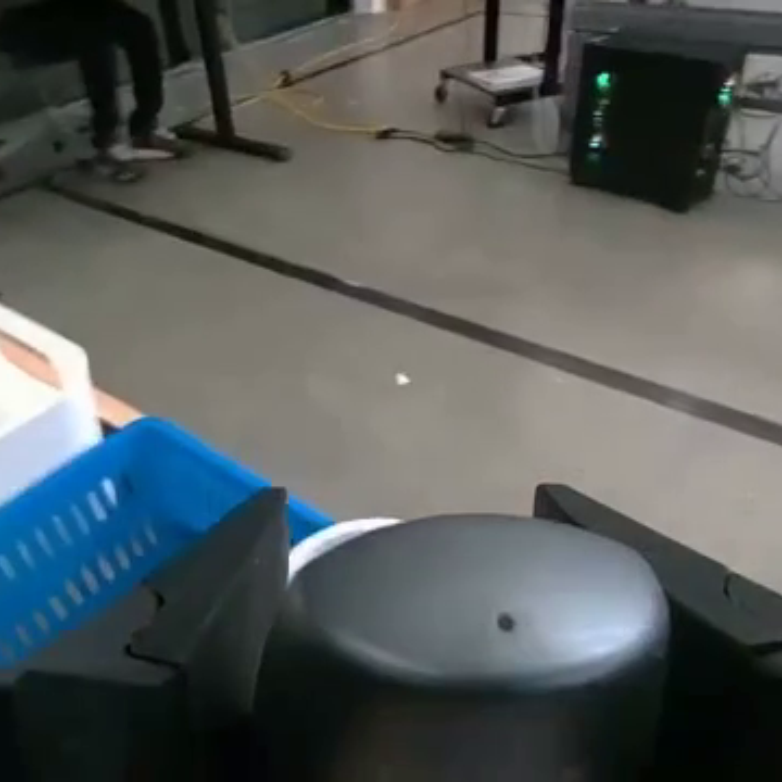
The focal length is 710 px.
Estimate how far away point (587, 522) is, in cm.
9.0
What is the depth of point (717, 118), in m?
2.227
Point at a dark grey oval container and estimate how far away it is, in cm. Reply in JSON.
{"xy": [483, 598], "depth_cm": 6.6}
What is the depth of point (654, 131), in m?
2.332
